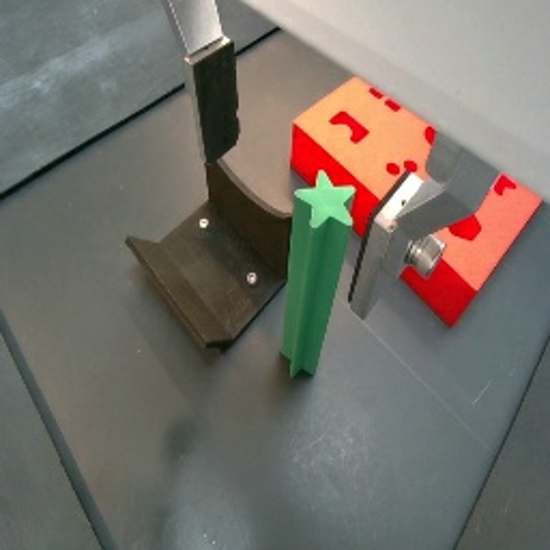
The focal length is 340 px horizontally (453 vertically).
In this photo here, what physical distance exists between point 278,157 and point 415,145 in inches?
6.33

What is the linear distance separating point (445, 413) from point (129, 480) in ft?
0.865

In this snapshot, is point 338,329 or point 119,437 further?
point 338,329

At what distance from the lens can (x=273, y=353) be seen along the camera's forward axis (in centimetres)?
30.8

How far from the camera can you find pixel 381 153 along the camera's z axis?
1.170 ft

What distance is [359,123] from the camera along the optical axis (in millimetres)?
380

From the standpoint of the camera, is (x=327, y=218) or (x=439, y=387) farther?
(x=439, y=387)

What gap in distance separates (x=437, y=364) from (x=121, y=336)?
0.294 m

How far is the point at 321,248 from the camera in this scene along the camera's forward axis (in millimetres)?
195

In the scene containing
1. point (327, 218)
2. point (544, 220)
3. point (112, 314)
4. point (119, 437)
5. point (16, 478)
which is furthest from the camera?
point (544, 220)

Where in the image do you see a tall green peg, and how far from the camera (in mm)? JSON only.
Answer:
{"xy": [306, 291], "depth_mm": 219}

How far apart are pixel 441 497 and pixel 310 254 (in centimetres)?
18.8

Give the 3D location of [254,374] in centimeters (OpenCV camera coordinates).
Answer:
(-1.3, 6.7, 29.9)

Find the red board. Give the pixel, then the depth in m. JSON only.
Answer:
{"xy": [355, 153], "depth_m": 0.356}

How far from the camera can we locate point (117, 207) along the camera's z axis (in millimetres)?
384

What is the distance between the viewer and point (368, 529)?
247mm

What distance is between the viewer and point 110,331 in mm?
315

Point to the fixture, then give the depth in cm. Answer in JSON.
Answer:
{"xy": [218, 269], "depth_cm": 33.9}

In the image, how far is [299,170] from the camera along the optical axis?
1.338 ft

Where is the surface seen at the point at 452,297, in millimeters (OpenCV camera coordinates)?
(169, 16, 306)
